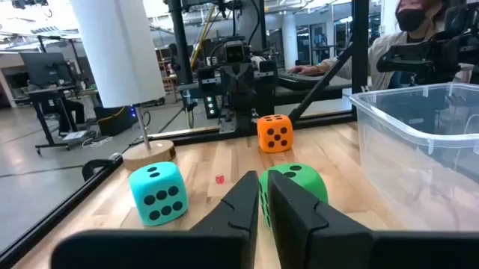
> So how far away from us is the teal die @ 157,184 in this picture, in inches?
14.8 in.
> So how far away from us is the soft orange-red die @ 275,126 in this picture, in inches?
23.3 in.
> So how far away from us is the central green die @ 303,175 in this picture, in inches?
13.0 in.
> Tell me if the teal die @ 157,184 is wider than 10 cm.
No.
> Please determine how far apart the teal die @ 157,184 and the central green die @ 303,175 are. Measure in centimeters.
22.1 cm.
